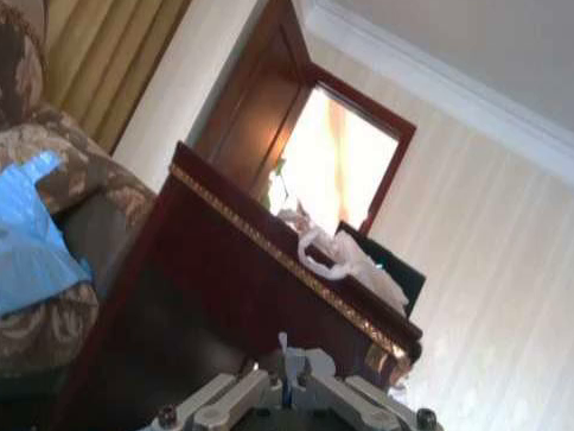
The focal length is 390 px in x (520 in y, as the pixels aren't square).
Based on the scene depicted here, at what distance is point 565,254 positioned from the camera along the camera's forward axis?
2.763 meters

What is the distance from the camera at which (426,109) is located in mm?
3142

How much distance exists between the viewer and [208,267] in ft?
2.165

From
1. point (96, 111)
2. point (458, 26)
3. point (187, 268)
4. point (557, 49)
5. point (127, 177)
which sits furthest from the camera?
point (96, 111)

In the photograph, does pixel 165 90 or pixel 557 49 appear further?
pixel 165 90

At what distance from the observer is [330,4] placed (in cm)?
336.7

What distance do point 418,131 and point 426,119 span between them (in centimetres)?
9.3

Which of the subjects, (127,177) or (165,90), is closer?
(127,177)

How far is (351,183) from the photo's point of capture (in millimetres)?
3206

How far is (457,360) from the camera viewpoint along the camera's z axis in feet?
9.209

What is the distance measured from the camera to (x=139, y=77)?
10.673ft

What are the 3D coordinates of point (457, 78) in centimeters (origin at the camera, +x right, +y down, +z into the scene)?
(130.3, -78.4, 308.3)

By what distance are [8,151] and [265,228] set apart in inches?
39.17

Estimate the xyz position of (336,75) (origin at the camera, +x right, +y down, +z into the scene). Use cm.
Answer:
(41.1, -89.0, 335.4)

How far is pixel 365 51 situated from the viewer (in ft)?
10.850

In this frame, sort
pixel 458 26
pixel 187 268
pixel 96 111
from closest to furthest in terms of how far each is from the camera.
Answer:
pixel 187 268 < pixel 458 26 < pixel 96 111

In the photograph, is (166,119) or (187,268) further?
(166,119)

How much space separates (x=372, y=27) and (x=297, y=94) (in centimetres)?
72.9

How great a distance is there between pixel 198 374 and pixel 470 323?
8.746 ft

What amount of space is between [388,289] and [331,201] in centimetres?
262.1

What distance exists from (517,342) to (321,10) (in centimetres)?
248.4

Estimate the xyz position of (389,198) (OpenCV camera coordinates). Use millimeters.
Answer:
(802, -96, 3107)

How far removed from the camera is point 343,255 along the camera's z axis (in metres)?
0.623
